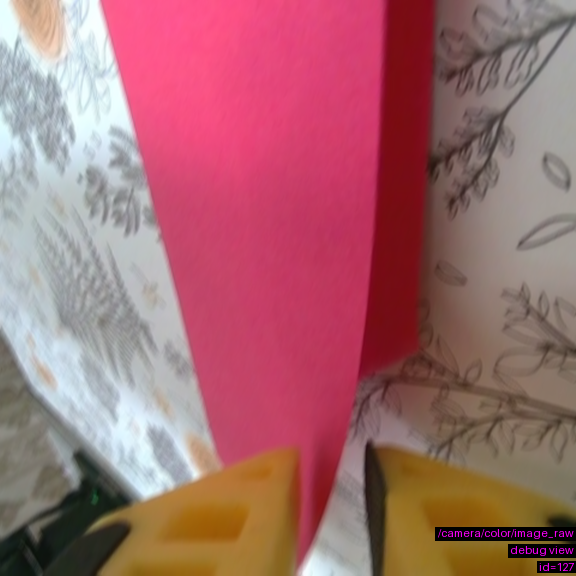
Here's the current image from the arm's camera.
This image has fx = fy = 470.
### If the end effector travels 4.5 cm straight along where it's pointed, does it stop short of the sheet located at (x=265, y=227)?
no

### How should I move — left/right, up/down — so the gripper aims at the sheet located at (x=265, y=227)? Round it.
1 cm left / 4 cm up

